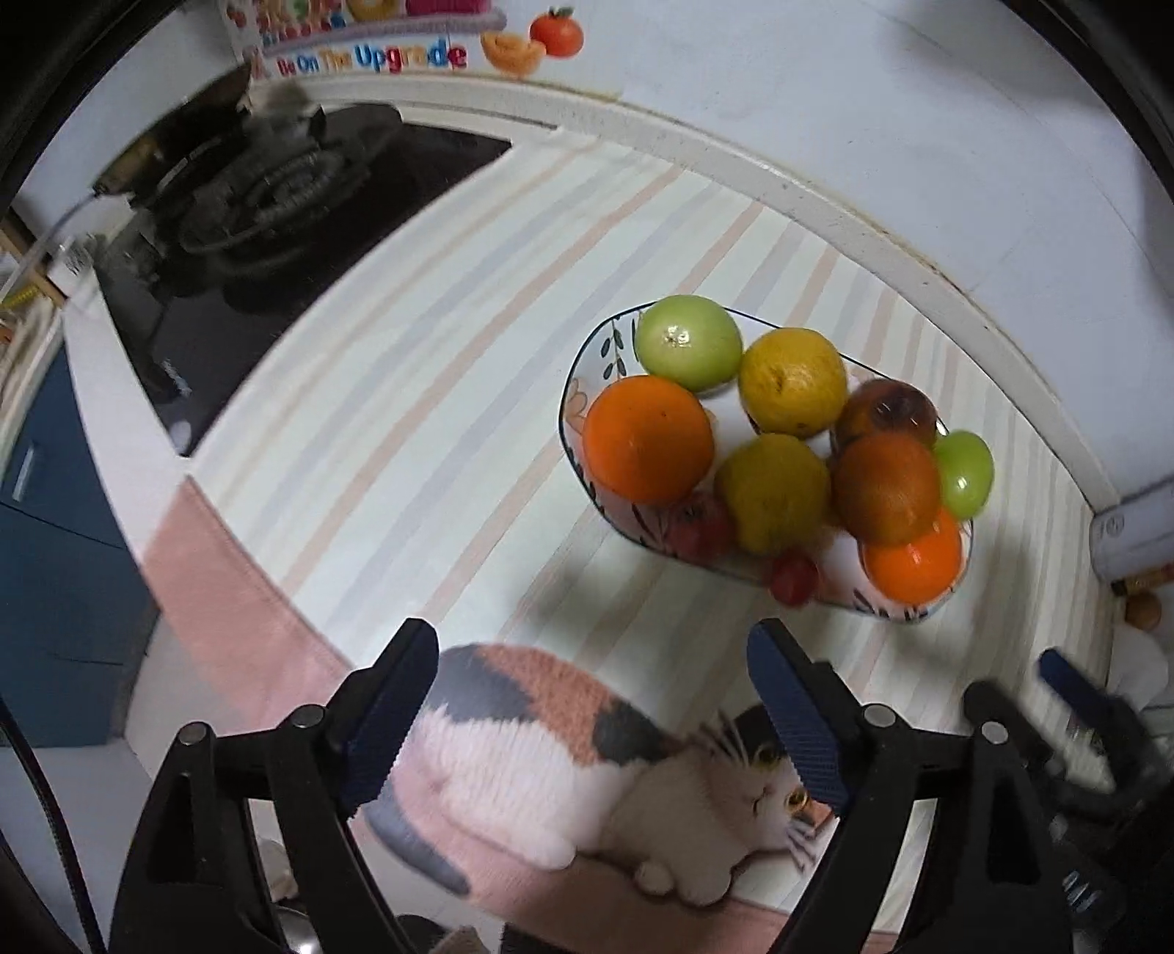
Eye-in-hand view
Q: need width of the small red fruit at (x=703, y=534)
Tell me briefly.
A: To fit around the small red fruit at (x=703, y=534), the fingers should spread 32 mm.
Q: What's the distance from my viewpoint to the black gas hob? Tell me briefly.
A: From the lens, the black gas hob is about 271 mm away.
